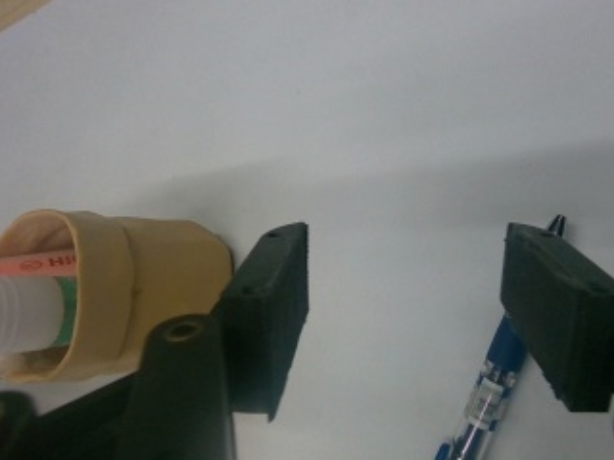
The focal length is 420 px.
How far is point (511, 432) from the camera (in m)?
0.143
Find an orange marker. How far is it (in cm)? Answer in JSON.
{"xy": [48, 263], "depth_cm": 15.3}
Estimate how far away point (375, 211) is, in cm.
17.8
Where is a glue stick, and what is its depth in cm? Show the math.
Position in the image: (18, 307)
Edge pixels: (20, 276), (20, 351)
Span in pixels = 351 - 276 = 75 px
True span ≈ 2.5 cm
Distance = focal length * true span / span in pixels = 420 * 2.5 / 75 = 14.0 cm
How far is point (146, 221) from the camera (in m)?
0.181
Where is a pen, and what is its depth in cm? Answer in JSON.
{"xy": [476, 432], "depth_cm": 14.0}
